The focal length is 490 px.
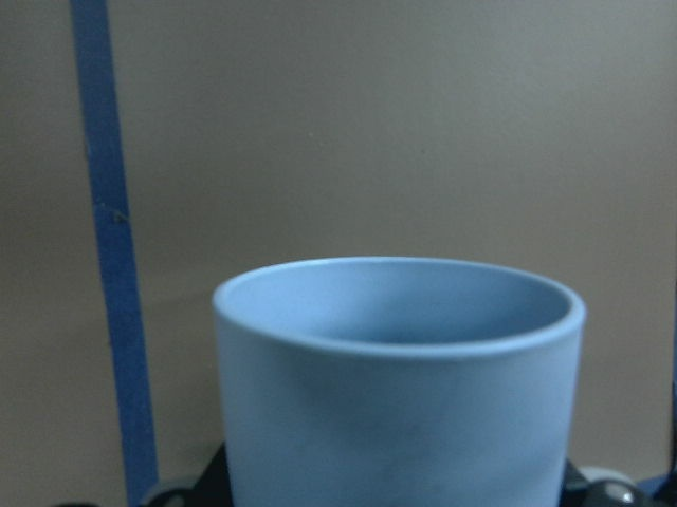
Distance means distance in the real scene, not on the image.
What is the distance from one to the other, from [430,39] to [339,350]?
0.128m

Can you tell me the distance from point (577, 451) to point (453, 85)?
17.2 cm

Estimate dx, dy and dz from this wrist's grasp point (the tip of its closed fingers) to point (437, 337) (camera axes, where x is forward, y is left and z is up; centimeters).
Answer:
(2.4, -2.4, 2.7)

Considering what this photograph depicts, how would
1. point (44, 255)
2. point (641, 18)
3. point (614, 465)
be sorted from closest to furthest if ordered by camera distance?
1. point (44, 255)
2. point (641, 18)
3. point (614, 465)

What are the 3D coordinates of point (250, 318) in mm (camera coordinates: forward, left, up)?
(144, 26, -18)

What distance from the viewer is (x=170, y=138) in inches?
6.07

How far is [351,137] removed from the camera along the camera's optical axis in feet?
0.571

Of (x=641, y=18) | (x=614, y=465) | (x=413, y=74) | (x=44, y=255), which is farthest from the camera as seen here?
(x=614, y=465)

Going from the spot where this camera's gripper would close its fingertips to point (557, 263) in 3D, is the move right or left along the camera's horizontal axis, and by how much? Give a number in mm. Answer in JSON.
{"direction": "right", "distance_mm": 81}

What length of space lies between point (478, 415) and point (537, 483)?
0.045 metres

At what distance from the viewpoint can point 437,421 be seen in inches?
4.29

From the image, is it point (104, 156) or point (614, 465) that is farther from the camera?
point (614, 465)

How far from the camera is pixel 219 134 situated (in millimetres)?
159

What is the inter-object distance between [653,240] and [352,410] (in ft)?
0.636

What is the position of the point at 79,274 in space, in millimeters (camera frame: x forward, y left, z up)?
(149, 79, -6)

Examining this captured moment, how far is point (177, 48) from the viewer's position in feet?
0.500

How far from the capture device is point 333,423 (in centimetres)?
10.3

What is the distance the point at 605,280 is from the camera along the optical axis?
22.0 cm

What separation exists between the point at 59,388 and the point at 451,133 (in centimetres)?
16.0

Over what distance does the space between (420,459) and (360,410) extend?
16 millimetres

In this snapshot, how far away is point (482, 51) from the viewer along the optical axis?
189 millimetres

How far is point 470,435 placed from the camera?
0.116 metres

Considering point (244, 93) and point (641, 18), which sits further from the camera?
point (641, 18)

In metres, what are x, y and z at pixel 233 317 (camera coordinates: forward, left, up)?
(0.146, 0.032, -0.018)

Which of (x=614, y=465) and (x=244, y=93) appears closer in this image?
(x=244, y=93)

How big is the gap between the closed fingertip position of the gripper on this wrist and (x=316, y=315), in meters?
0.043

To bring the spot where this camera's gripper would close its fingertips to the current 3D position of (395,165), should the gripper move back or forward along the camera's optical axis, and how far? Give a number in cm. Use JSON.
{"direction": "forward", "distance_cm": 2.0}
